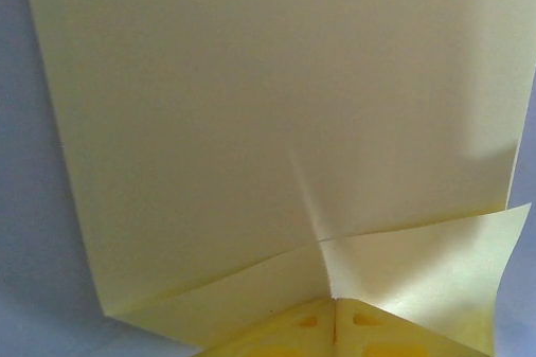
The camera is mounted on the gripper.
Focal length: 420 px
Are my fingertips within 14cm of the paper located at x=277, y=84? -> Yes.
